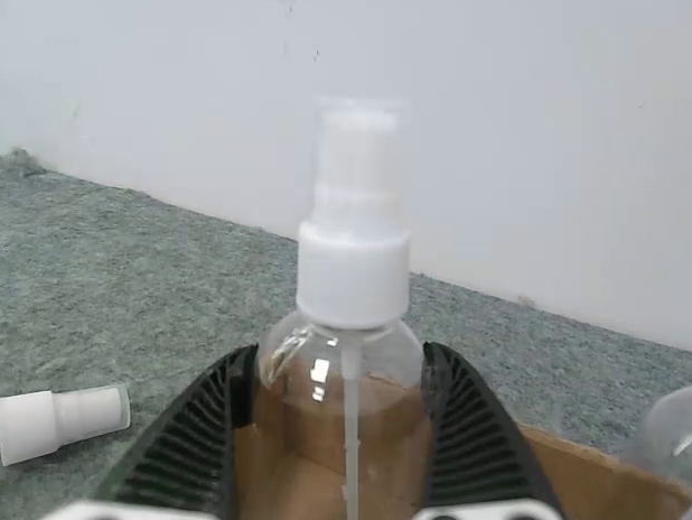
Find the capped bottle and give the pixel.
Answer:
(352, 282)

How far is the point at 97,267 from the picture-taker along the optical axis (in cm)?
30.2

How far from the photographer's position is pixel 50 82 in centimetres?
41.1

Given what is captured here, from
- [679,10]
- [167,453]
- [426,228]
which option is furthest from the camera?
[426,228]

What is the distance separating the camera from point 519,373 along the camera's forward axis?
0.262 metres

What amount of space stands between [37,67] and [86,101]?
51 millimetres

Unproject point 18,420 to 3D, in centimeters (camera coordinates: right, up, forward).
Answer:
(-12.0, -5.9, 18.8)

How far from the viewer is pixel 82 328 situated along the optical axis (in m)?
0.254

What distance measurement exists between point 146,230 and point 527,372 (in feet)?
0.840

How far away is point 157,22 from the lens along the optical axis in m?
0.355

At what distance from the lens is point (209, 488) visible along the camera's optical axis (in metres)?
0.085

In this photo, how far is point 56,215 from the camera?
34.9 centimetres

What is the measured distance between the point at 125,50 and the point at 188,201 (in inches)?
4.54

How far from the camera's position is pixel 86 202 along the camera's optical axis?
36.9 centimetres

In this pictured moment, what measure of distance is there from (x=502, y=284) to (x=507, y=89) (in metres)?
0.125

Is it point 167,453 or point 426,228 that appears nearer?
point 167,453

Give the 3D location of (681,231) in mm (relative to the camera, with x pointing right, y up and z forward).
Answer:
(194, 17, 289)
